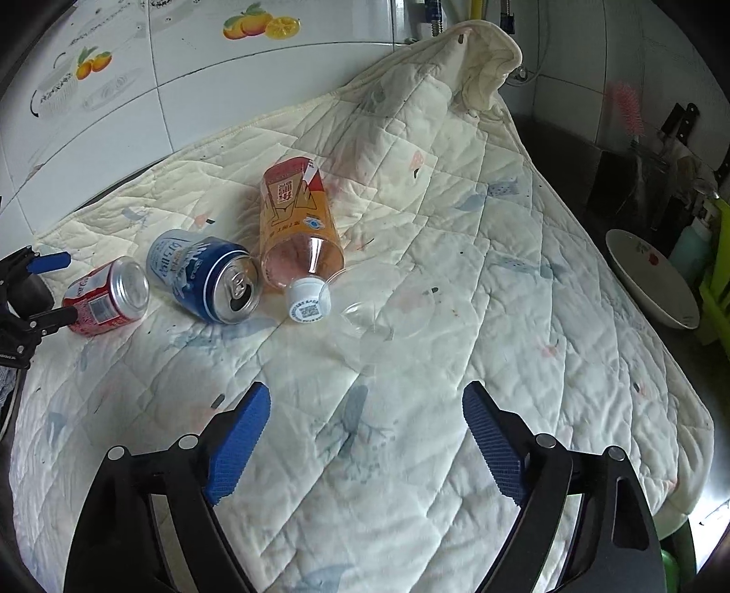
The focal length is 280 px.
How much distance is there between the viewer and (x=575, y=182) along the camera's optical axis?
1.203 ft

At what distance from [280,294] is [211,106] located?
0.282 metres

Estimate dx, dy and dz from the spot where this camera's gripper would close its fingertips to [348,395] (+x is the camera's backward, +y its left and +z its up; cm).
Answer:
(-3.9, 1.1, -1.6)

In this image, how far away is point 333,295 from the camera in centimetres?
22.7

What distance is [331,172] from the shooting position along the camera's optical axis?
295 mm

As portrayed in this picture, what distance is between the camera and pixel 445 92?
22.5 centimetres

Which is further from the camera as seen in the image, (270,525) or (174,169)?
(174,169)

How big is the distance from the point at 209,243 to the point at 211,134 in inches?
8.68

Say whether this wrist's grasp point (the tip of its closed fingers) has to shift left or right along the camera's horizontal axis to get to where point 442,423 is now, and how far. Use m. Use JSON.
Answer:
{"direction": "right", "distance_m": 0.045}

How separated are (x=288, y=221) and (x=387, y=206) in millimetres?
145

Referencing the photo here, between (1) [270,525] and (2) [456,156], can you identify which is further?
(2) [456,156]

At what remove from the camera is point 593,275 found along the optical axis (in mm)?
219

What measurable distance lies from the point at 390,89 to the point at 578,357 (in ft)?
1.037

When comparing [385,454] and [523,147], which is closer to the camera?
[385,454]

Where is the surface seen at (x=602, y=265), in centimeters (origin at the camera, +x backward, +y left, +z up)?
(-22.2, -26.1, 4.9)

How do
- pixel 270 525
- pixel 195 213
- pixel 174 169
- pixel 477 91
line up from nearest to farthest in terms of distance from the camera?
1. pixel 270 525
2. pixel 477 91
3. pixel 174 169
4. pixel 195 213

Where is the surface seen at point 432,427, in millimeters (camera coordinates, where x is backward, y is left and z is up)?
(-150, -40, -68)

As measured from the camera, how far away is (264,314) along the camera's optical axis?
0.711 ft

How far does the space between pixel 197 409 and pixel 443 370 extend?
0.555 ft

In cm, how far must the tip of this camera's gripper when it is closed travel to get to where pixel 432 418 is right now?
5.4

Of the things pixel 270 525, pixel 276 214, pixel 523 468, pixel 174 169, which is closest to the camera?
pixel 523 468

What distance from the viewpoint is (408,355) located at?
0.606 ft

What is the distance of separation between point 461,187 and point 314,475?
12.58 inches

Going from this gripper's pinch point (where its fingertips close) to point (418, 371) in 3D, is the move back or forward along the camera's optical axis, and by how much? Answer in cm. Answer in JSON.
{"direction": "forward", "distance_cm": 4.7}

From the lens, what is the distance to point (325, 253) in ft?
0.661

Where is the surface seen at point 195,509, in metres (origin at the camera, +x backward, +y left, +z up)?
(-0.044, 0.039, -0.046)

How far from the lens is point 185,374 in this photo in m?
0.179
